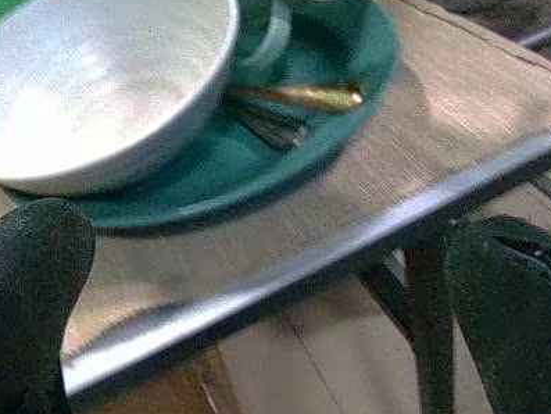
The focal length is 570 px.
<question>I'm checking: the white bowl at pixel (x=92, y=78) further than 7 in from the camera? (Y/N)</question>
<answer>Y.</answer>
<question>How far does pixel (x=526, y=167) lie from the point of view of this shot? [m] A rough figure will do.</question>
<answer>0.25 m.</answer>
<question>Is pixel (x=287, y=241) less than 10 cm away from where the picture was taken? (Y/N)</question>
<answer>N.</answer>
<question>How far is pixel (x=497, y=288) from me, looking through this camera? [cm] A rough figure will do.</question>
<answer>9 cm.</answer>
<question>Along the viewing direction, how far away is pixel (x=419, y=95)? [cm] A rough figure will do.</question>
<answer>29 cm.</answer>
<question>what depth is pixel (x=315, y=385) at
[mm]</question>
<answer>862 mm.</answer>
